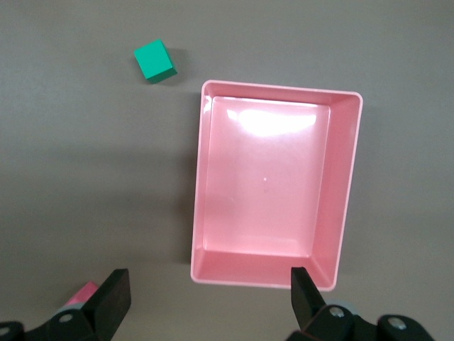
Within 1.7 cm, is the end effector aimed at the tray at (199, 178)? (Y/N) N
